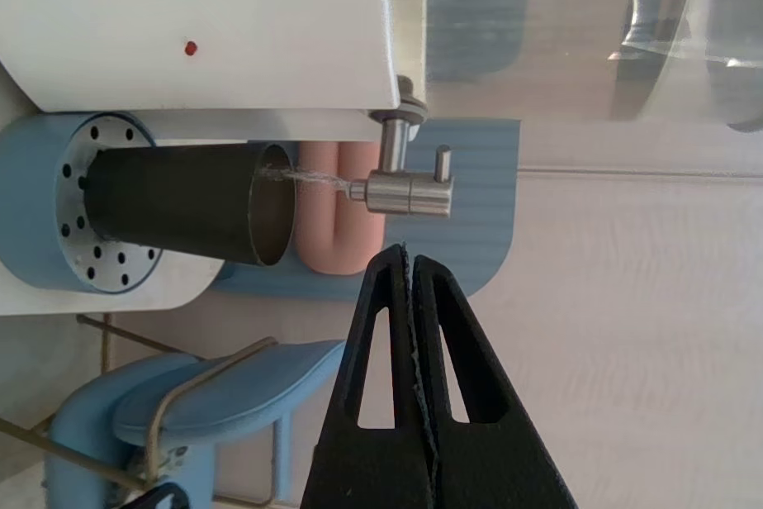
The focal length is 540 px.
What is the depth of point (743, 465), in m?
1.206
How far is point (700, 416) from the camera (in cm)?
122.1
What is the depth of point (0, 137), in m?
0.335
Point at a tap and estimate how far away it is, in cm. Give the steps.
Pixel: (400, 191)
Edge pixels: (398, 213), (410, 81)
Size in the image = sqrt((410 - 398)^2 + (213 - 81)^2) = 133 px
True size ≈ 7.7 cm
Distance from the camera = focal length * true size / size in the image = 540 * 7.7 / 133 = 31.3 cm
